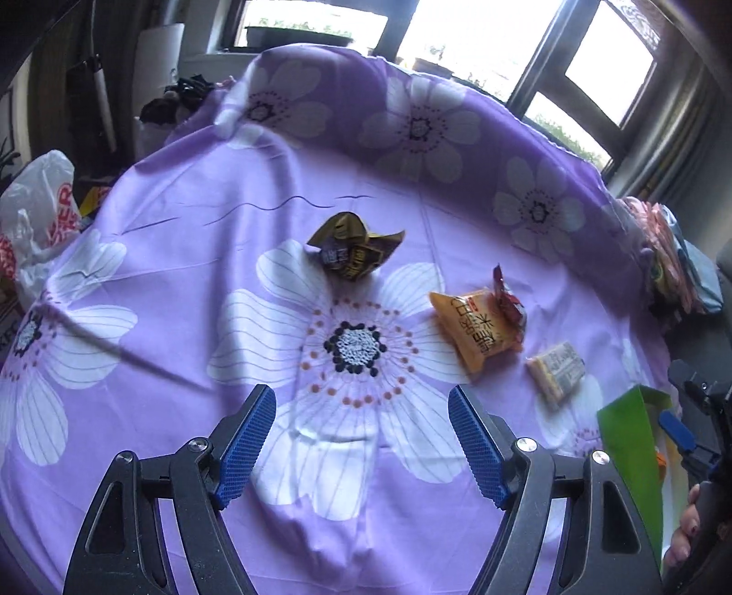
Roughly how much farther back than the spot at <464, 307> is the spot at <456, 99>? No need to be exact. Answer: about 15 cm
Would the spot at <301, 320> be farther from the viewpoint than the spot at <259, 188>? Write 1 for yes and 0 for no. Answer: 0
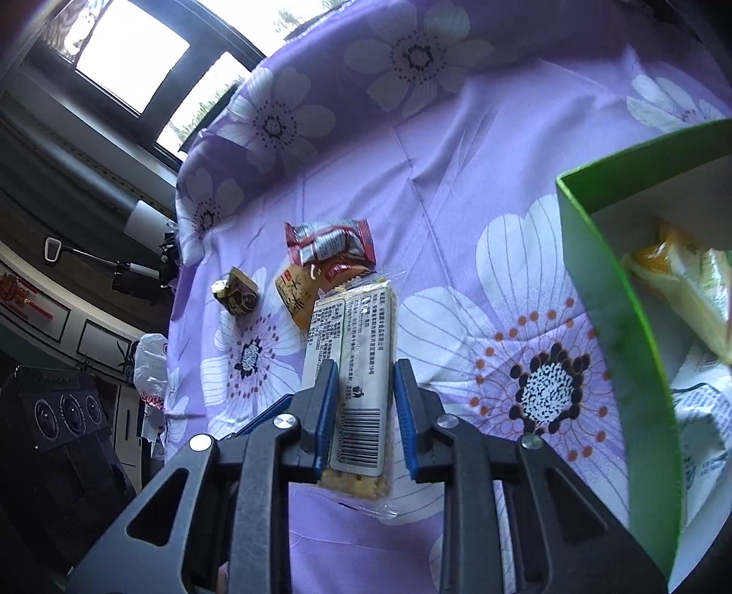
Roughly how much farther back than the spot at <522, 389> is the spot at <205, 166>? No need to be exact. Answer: about 38 cm
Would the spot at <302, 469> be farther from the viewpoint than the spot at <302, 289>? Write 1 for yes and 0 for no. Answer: 0
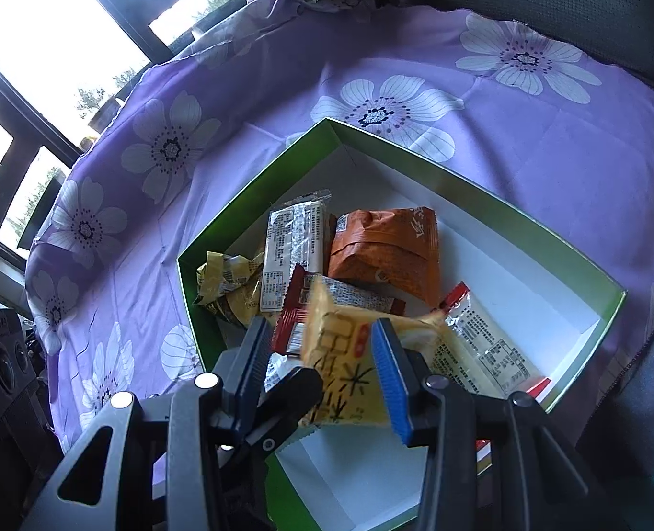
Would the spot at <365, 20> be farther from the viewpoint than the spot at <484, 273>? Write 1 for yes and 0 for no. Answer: 1
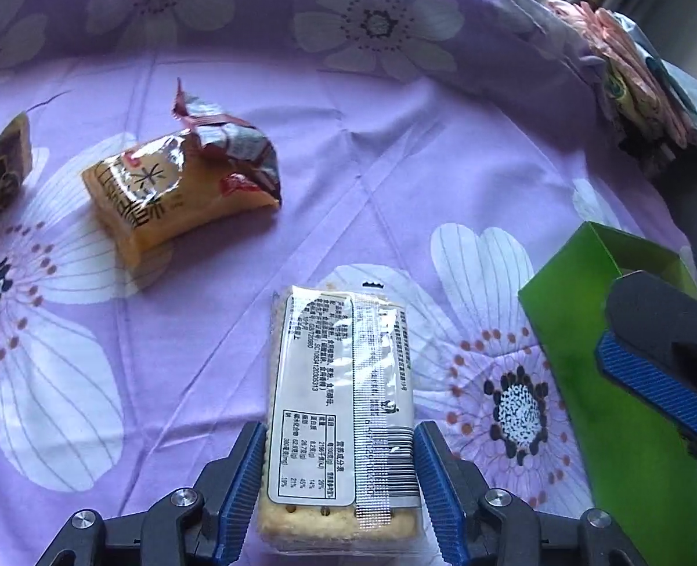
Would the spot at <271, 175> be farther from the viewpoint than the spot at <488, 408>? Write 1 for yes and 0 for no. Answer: 1
